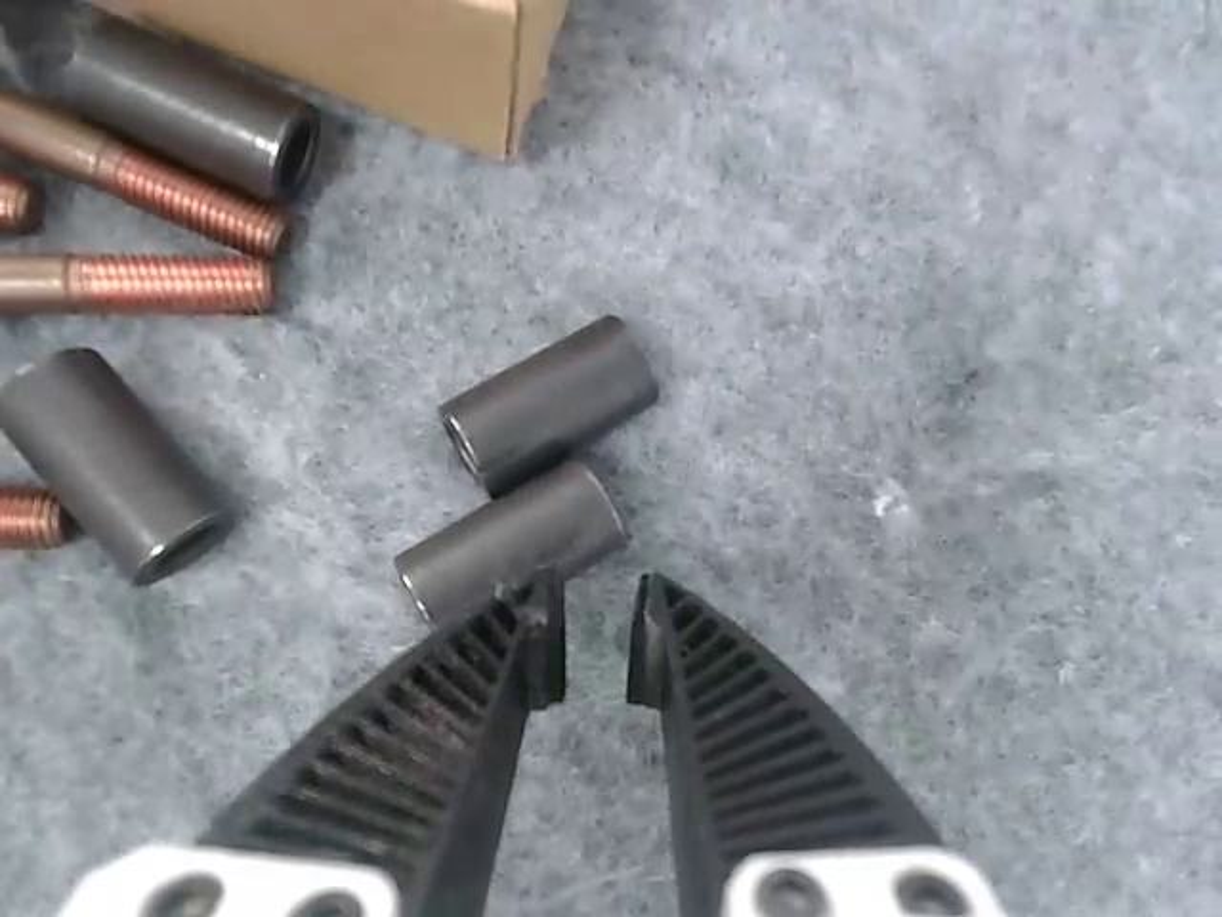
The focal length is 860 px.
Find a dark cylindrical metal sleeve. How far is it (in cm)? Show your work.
Position in the image: (512, 541)
Endpoints: (413, 599), (608, 499)
Size in the image = √((608 - 413)² + (599 - 499)²) = 219 px
Physical size ≈ 3.5 cm
Depth = focal length × physical size / size in the image = 860 × 3.5 / 219 = 13.7 cm
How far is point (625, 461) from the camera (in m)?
0.161
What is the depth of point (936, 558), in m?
0.165
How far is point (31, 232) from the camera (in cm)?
15.1
